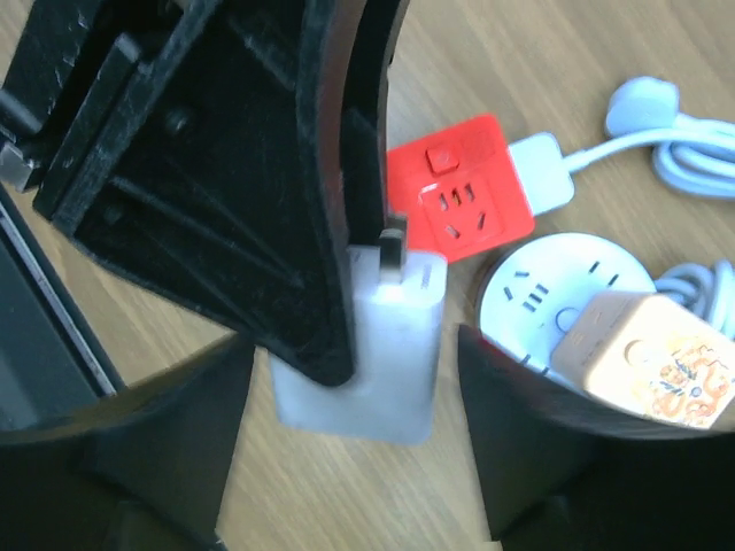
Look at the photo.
Compared with the white power strip located at (386,402), which side edge of the frame is the beige cube adapter located at (636,350) farther from, right or left?
Left.
Suppose a bug flipped the camera feed horizontally. Would the beige cube adapter located at (636,350) then show up to the right or left of the red cube adapter located at (453,178)?
Left.
If the image is covered over from the top downward, is the red cube adapter located at (453,178) hidden before the white power strip located at (386,402)?
Yes.
